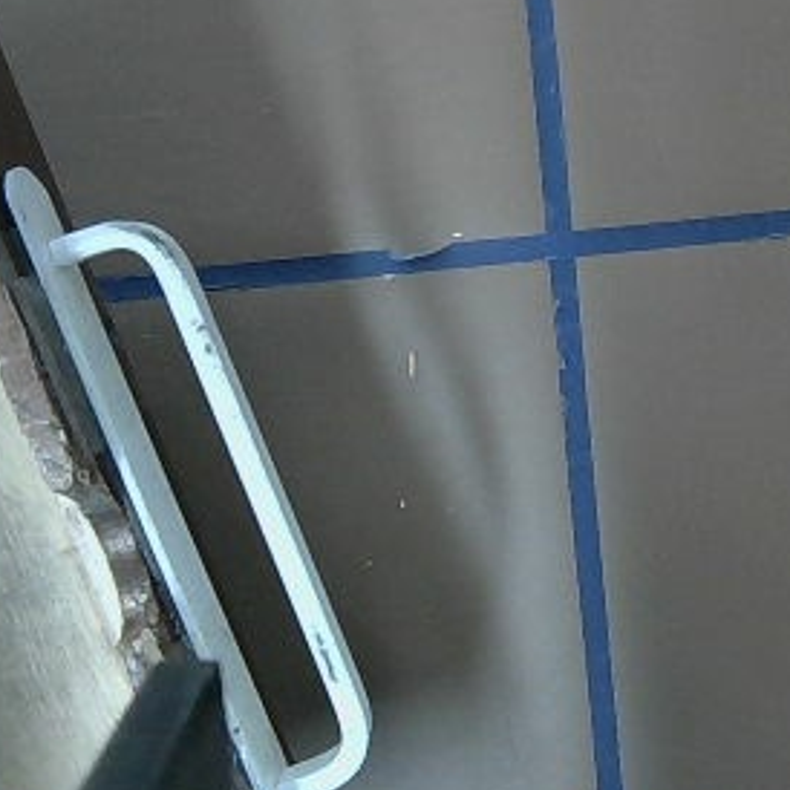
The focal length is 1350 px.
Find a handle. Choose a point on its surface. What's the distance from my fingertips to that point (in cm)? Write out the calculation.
Where the fingertips would meet: pixel (631, 691), depth ~ 15.9 cm
Handle: pixel (283, 785), depth ~ 36.0 cm
Forward = object depth - fingertip depth = 36.0 - 15.9 = 20.1 cm
Right of the fingertips ~ -7.8 cm
Down from the fingertips ~ 7.4 cm
Straight-line distance = sqrt(forward**2 + right**2 + down**2) = sqrt(20.1**2 + (-7.8)**2 + 7.4**2) = 22.8 cm
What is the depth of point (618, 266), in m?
0.497
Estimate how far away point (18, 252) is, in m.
0.341
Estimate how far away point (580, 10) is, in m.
0.486
